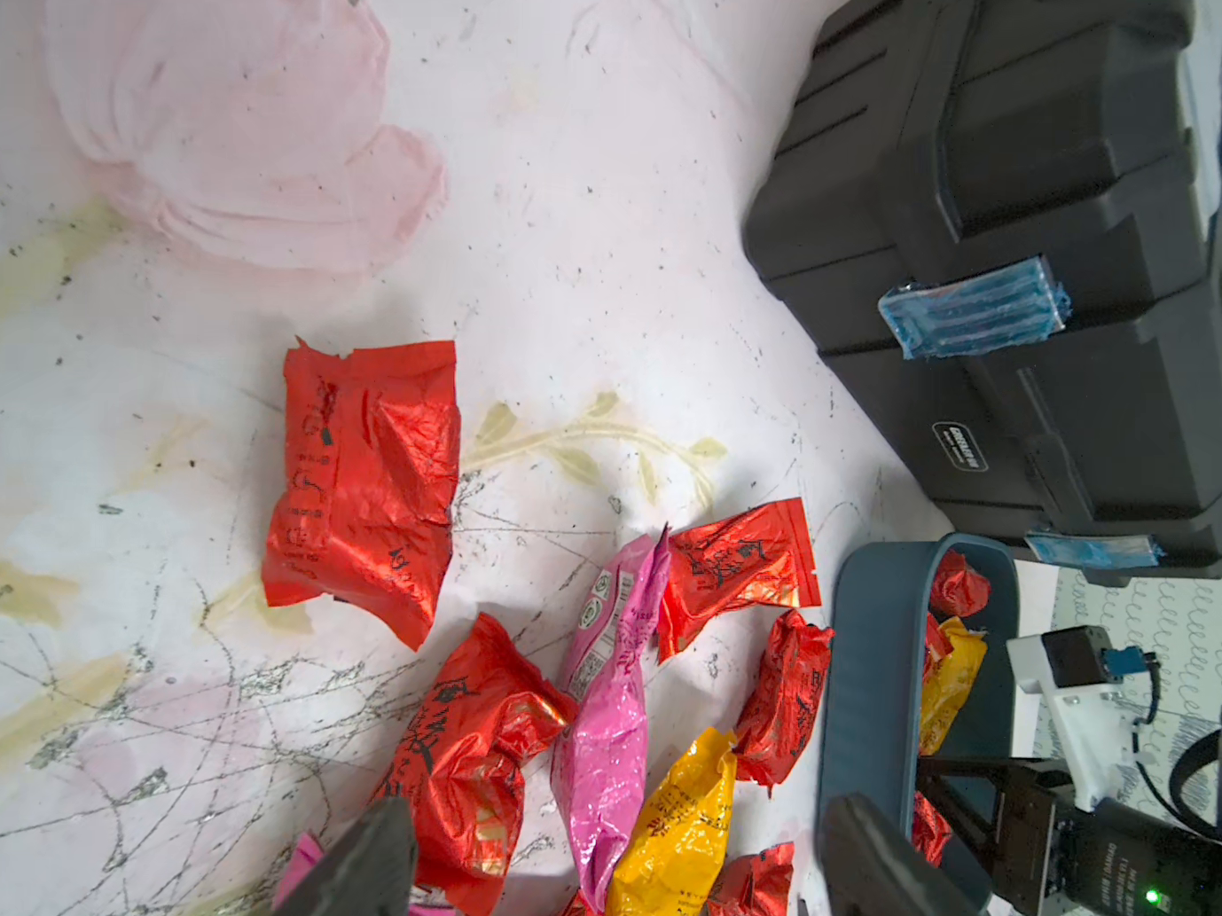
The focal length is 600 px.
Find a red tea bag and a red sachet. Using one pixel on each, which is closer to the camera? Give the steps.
Red tea bag: pixel (774, 725), depth ~ 31.5 cm
Red sachet: pixel (360, 526), depth ~ 18.0 cm
Depths: 18.0 < 31.5
Answer: red sachet
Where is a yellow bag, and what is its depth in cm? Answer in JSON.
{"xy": [673, 858], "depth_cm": 27.3}
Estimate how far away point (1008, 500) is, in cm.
43.8
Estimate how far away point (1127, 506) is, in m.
0.389
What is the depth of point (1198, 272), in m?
0.258
